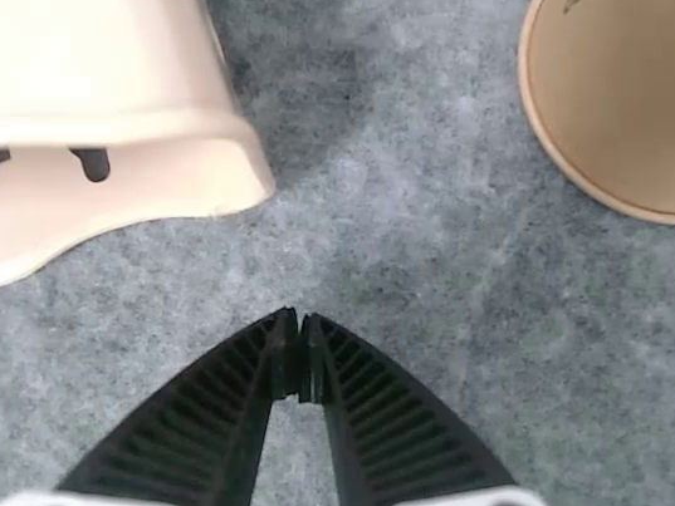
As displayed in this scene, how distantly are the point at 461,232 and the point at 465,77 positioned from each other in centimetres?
4.4

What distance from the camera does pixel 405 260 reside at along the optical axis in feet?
0.532

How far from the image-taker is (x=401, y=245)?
0.162m

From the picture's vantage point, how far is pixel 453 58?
0.530 ft

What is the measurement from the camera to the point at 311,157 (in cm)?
16.4

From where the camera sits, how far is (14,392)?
0.545 feet

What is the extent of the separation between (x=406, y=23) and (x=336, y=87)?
1.07 inches

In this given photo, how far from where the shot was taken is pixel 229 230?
16.4 centimetres

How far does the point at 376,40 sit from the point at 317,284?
7.2cm

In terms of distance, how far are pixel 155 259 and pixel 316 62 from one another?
0.242ft

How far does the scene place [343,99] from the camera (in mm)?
163

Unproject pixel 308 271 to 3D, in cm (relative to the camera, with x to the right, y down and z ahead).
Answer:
(-0.8, 0.5, 16.2)

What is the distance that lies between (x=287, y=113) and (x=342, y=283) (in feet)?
0.170

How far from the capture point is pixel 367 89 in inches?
6.40

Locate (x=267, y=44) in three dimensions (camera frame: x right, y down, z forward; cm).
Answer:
(-2.1, -6.1, 16.5)

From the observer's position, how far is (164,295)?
0.164 metres

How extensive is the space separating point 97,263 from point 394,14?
0.112 meters

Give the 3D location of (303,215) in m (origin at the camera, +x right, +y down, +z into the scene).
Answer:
(-0.010, -0.011, 0.163)
